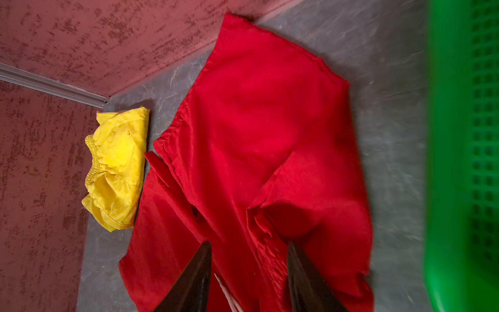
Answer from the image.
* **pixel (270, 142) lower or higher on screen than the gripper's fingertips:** Higher
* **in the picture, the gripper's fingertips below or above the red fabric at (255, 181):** Below
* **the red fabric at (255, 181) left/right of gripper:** Right
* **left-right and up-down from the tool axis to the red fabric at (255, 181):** Right by 1 in / down by 3 in
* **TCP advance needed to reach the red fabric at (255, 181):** 6 in
